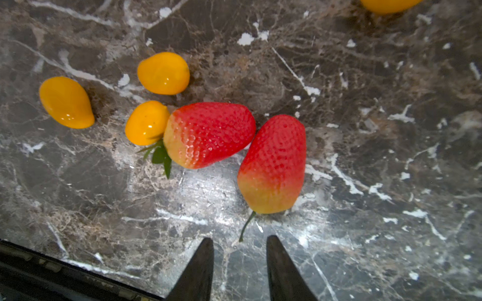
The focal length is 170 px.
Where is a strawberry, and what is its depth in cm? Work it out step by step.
Location: (209, 130)
Endpoints: (166, 148), (250, 113)
Size in pixels = sqrt((250 - 166)^2 + (148 - 113)^2) = 91 px
Real size: about 5.8 cm
Depth = focal length * real size / size in pixels = 170 * 5.8 / 91 = 10.8 cm
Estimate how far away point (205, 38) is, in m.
0.122
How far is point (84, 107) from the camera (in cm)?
13.4
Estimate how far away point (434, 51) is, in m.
0.100
